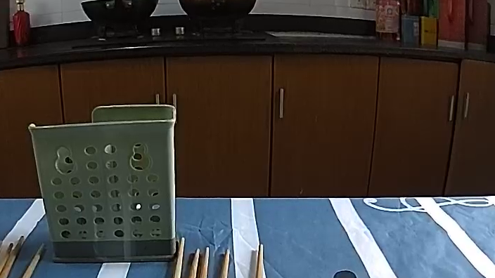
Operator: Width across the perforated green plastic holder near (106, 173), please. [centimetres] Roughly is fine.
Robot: about 13 centimetres
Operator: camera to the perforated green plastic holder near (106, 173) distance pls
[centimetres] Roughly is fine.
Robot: about 39 centimetres
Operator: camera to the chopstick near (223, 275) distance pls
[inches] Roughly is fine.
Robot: about 16 inches
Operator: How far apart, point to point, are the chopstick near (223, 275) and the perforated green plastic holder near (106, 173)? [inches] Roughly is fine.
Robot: about 6 inches
